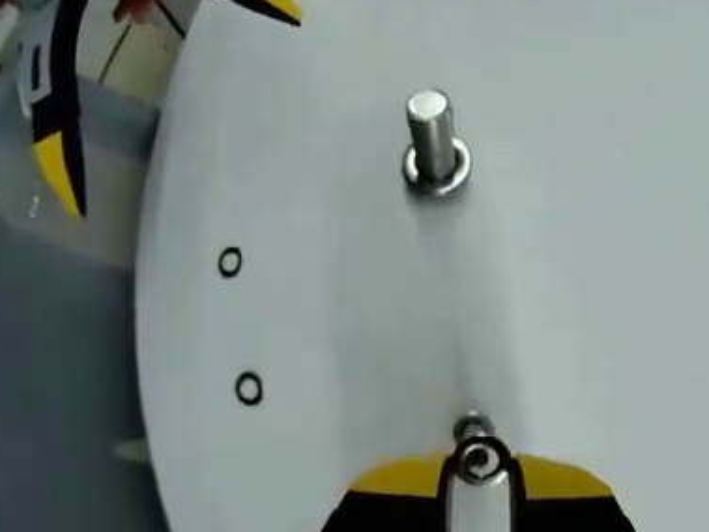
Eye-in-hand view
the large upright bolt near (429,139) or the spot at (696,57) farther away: The spot at (696,57).
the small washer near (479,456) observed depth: 119 mm.
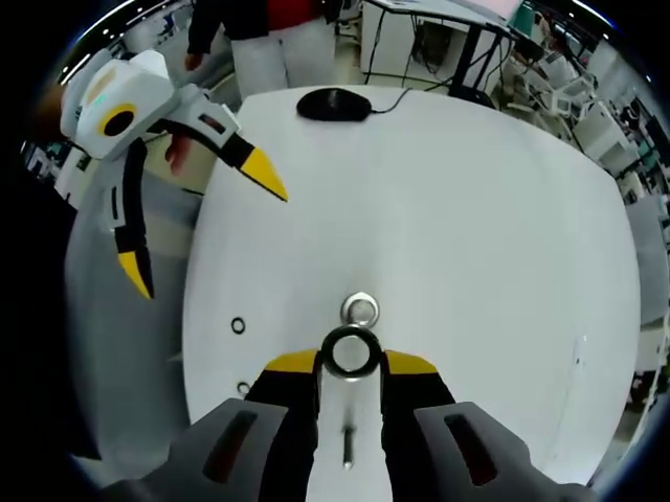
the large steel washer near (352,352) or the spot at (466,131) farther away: The spot at (466,131).
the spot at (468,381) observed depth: 187 mm.
